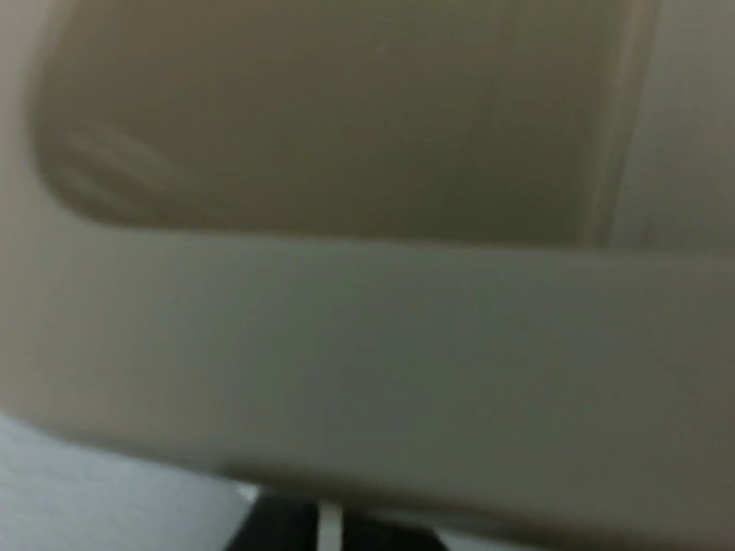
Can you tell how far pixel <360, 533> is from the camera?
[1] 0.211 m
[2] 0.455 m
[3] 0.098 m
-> 3
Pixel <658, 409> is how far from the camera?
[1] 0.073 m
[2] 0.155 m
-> 1
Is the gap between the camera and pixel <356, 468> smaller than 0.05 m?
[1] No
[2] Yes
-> 1
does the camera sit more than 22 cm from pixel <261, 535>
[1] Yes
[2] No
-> 2
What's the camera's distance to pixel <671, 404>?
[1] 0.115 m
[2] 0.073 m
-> 2
